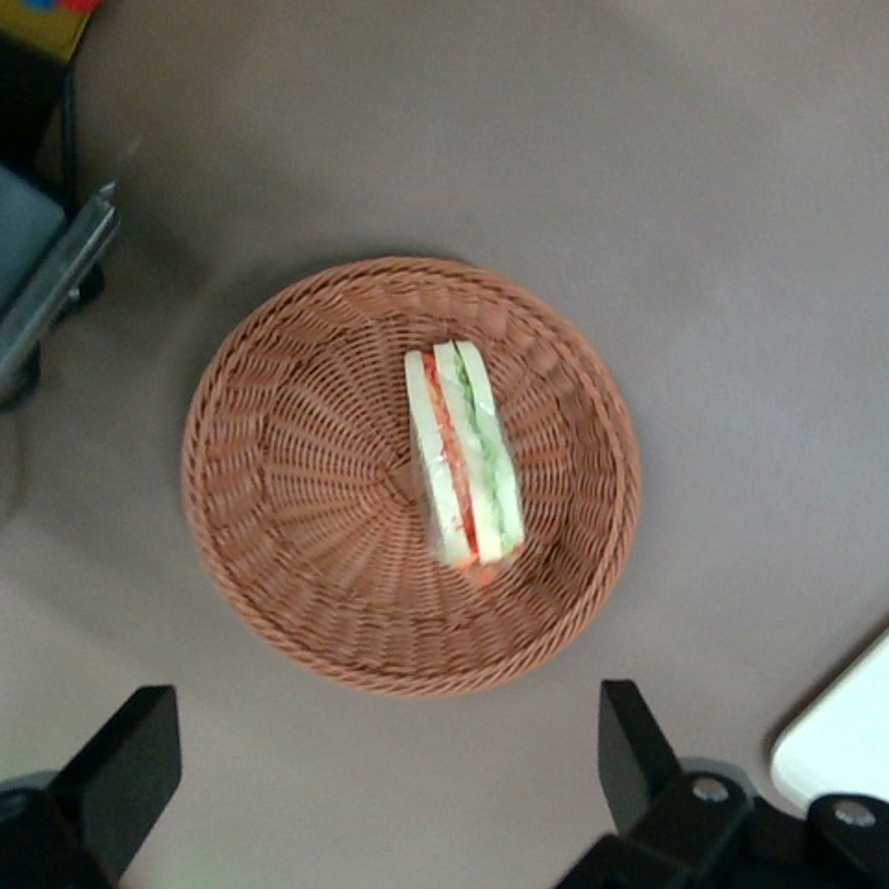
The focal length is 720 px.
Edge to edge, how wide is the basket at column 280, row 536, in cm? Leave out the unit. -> 29.3
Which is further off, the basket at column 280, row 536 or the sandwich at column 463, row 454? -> basket
